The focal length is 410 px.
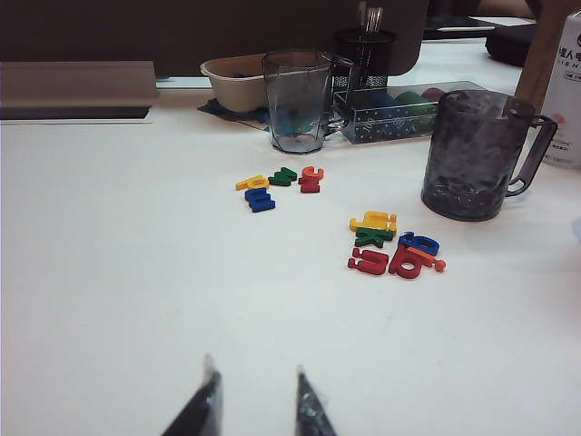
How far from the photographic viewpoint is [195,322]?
0.907 ft

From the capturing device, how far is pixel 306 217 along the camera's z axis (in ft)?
1.249

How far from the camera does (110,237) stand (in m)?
0.352

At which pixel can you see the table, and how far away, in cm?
(110, 273), 31.4 cm

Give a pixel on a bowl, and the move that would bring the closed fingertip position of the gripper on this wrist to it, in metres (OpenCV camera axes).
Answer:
(231,81), offset (-0.072, -0.209, 0.429)

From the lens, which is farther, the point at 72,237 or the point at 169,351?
the point at 72,237

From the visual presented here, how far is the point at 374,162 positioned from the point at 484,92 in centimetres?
13.5

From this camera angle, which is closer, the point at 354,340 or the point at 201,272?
the point at 354,340

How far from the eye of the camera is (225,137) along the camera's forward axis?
0.526 metres

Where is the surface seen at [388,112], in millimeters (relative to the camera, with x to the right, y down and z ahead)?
(114, -128, 506)

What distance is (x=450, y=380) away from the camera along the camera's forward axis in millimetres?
244

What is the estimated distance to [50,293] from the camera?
297mm

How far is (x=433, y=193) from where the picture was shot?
386 millimetres

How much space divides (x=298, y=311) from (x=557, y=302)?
18.6cm

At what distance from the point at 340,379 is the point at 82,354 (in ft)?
0.519

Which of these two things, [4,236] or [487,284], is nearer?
[487,284]

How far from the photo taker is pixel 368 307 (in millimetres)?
290

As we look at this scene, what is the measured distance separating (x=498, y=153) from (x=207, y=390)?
28.4 centimetres

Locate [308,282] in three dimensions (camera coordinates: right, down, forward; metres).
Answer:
(0.009, 0.050, 0.309)
